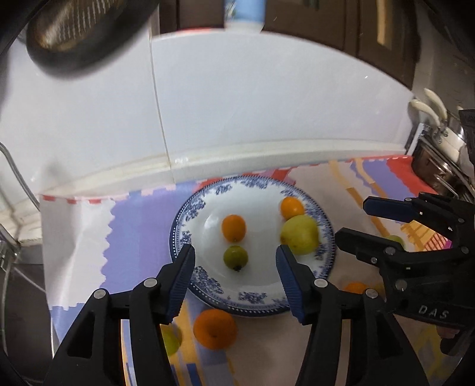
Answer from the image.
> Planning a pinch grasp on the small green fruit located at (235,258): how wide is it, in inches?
1.1 in.
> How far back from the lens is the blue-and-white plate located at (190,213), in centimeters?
25.4 cm.
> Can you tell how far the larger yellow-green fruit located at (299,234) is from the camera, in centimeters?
19.3 cm.
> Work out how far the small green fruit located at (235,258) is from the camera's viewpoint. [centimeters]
19.3 cm.
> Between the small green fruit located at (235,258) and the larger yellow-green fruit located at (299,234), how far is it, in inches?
3.0 in.
